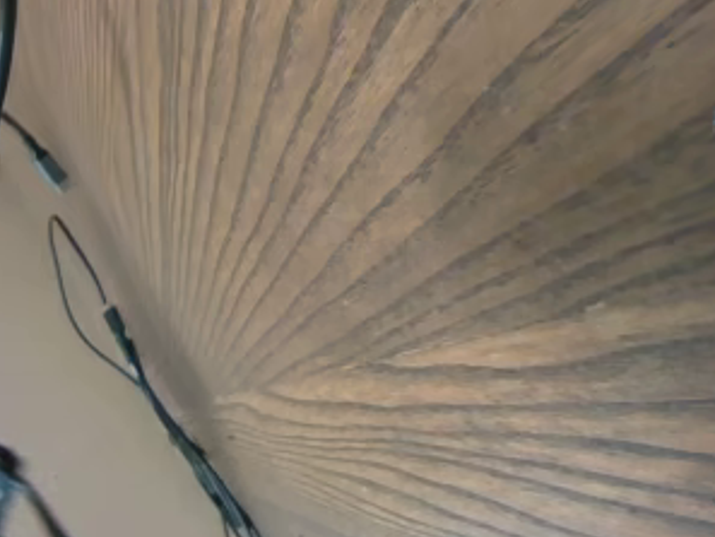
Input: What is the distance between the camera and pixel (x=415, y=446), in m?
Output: 0.196 metres.
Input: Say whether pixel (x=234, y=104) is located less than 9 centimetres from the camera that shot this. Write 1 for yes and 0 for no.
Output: 0
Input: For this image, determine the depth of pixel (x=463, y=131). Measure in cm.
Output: 10.9 centimetres.
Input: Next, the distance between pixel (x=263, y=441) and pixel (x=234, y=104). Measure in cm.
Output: 21.6 centimetres.
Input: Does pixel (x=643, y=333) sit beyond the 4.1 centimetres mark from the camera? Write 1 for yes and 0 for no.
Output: 1
